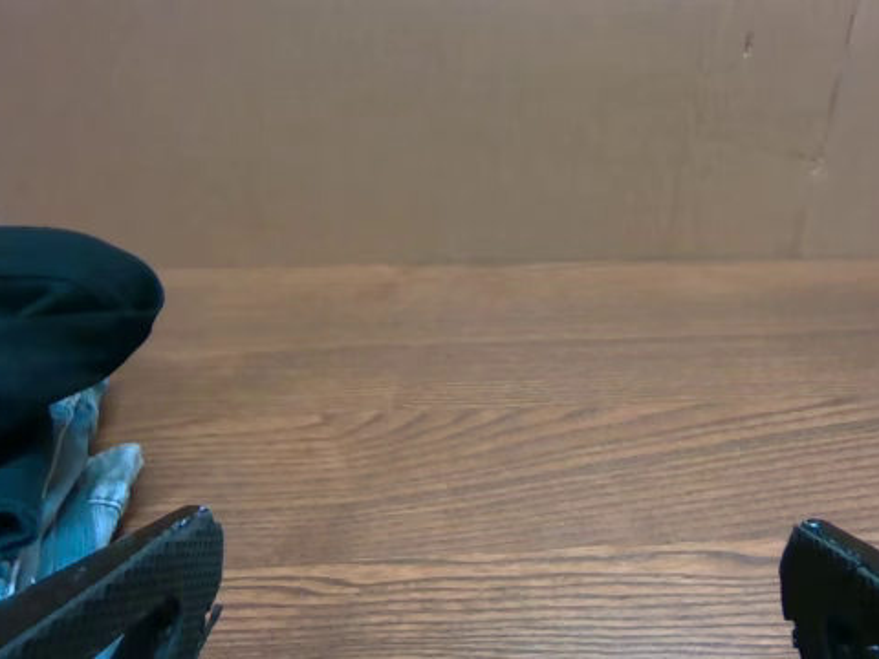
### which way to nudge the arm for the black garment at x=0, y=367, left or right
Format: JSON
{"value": "left"}

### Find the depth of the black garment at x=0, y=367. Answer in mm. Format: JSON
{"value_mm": 217}

